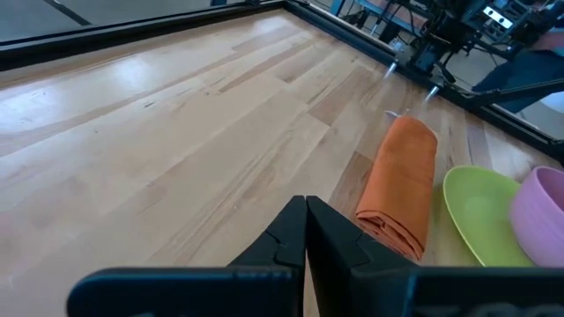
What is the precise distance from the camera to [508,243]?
0.35 m

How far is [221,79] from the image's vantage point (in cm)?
38.6

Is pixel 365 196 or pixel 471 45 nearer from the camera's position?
pixel 365 196

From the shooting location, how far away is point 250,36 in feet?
1.72

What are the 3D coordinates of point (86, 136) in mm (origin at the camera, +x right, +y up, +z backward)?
(-174, 21, -249)

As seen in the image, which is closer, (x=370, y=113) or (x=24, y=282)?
(x=24, y=282)

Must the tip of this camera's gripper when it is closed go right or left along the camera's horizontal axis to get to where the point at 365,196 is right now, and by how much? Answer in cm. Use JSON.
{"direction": "right", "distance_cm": 7.4}

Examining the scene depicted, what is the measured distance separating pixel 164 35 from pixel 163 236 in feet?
1.07

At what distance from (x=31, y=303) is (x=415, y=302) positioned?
0.21 meters

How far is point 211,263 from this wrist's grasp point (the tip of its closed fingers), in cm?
13.1

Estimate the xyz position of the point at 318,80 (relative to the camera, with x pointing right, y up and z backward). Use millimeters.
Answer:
(59, 139, -490)

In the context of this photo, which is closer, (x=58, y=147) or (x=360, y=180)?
(x=58, y=147)

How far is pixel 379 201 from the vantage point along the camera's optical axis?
0.28 metres

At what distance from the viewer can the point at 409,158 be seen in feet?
1.22

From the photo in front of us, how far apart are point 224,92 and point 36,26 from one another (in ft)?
6.83

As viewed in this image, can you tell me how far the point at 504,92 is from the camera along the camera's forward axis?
623mm

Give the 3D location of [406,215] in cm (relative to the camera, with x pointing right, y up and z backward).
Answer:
(12.1, -5.3, -28.1)

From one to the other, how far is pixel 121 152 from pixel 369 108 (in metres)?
0.38

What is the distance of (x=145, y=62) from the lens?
1.156 feet

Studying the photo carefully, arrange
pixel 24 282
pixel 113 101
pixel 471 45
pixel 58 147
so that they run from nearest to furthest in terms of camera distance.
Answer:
pixel 24 282 < pixel 58 147 < pixel 113 101 < pixel 471 45

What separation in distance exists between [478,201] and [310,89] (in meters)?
0.29

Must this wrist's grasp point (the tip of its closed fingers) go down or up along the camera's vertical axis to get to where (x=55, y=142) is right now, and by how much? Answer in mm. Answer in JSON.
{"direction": "up", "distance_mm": 35}

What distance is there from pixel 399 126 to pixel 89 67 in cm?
40.5

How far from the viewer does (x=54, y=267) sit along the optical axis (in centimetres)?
17.4

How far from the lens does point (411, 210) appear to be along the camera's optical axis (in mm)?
292

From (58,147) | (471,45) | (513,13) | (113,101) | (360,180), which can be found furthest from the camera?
(471,45)

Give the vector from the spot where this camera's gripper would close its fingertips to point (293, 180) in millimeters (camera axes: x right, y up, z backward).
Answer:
(0, -1, -190)
